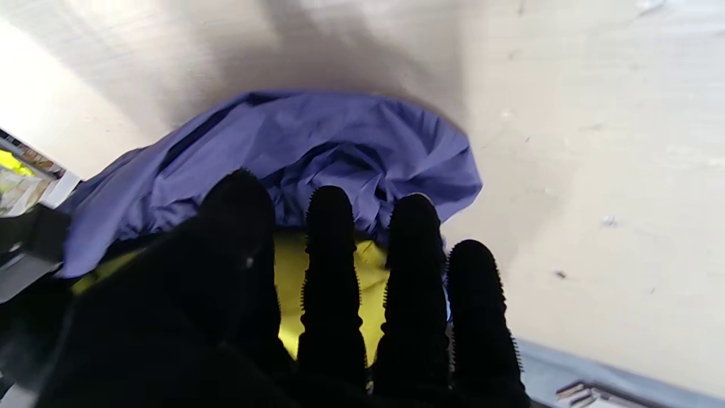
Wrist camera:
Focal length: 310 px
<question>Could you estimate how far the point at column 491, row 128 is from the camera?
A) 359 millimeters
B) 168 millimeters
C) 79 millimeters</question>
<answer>B</answer>
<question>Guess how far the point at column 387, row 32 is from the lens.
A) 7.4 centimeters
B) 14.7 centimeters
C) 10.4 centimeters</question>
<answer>B</answer>
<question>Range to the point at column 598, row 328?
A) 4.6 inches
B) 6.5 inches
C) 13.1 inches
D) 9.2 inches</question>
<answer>C</answer>
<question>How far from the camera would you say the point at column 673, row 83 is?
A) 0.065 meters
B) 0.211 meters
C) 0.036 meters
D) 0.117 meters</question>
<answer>D</answer>
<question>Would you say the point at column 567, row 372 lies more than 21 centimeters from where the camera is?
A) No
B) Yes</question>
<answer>B</answer>
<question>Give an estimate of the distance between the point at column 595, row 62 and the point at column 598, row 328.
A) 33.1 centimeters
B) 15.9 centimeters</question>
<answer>A</answer>
